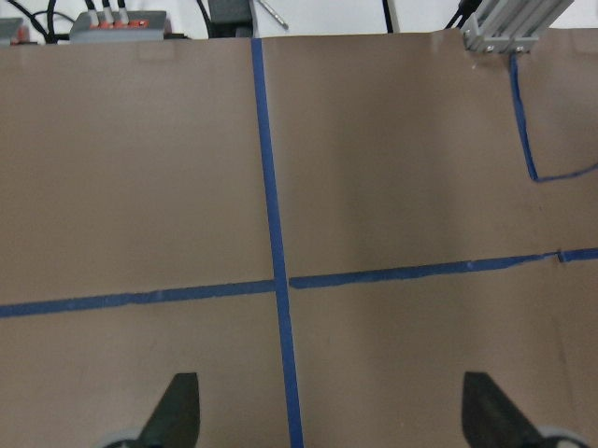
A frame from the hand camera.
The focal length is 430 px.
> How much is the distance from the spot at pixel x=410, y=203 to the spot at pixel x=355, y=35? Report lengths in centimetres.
Just about 17.2 cm.
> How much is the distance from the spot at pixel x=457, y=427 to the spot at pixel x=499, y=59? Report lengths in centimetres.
Just about 34.3 cm.
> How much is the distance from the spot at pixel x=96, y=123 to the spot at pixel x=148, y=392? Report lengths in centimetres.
Just about 22.9 cm.
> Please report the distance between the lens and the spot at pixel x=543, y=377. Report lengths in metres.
0.366 m.
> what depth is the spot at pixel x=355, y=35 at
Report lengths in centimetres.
The camera is 41.7 cm from the spot at pixel x=355, y=35.
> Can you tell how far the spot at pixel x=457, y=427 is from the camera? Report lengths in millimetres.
Roughly 351 mm.
